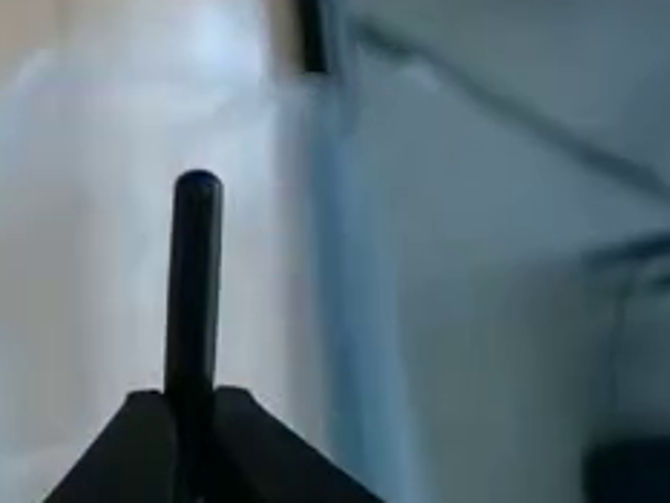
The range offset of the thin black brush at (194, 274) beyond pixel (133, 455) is 0.02 metres.
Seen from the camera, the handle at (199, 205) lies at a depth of 0.11 metres.
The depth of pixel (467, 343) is 2.20 metres.
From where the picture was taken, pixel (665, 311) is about 2.87 metres away.
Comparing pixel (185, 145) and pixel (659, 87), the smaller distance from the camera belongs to pixel (185, 145).
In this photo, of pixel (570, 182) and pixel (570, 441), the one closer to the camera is pixel (570, 441).
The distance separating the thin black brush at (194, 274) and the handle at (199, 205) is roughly 0.01 metres.
